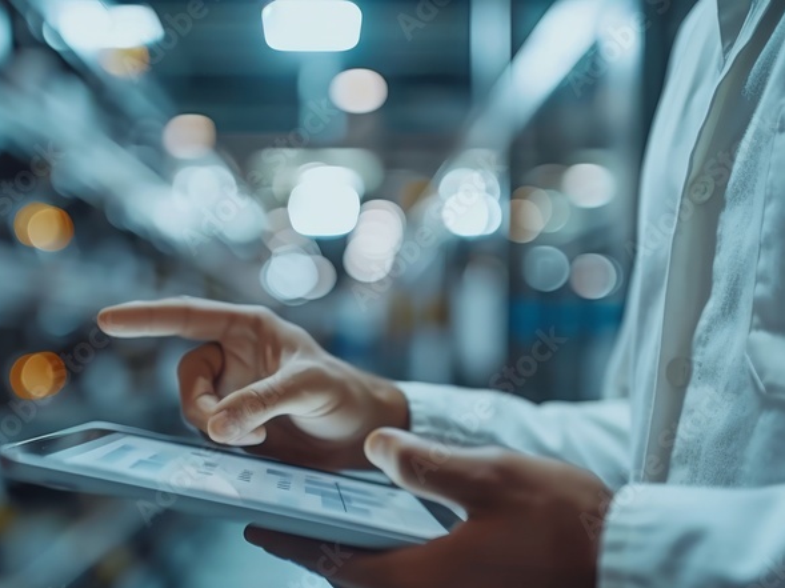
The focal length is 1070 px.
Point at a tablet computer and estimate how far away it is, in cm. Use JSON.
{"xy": [224, 487], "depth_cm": 50.3}
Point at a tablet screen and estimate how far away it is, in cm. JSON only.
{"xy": [253, 482], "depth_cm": 53.8}
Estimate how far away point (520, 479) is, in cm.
48.2
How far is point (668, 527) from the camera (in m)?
0.470
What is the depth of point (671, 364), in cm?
61.2
